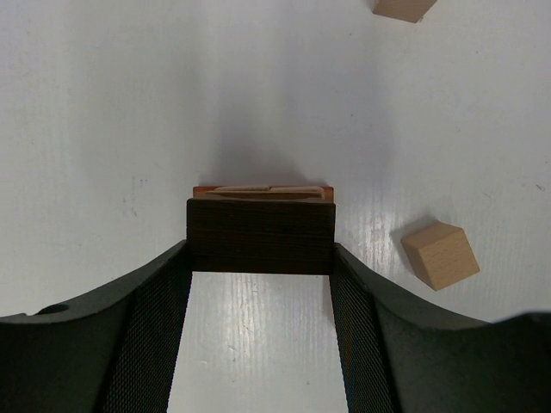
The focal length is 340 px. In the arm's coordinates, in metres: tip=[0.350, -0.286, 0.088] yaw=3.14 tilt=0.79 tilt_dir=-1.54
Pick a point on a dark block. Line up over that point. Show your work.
Dark block: at (261, 237)
Spot straight below the gripper: (260, 248)
Error right in the image ≈ 0.002 m
Error up in the image ≈ 0.008 m
Image right, in the arm's axes = (cos(yaw), sin(yaw)) = (cos(3.14), sin(3.14)) = (-1.000, 0.002)
Image up, in the arm's axes = (-sin(yaw), cos(yaw)) = (-0.002, -1.000)
Move = error right · image right + error up · image up = 0.002 · (-1.000, 0.002) + 0.008 · (-0.002, -1.000) = (-0.002, -0.008) m
New position = tip + move = (0.350, -0.286) + (-0.002, -0.008) = (0.348, -0.294) m
Distance to move = √((-0.002)² + (-0.008)²) = 0.008 m
Lined up before moving (within 0.02 m)? 0.008 < 0.02, so yes
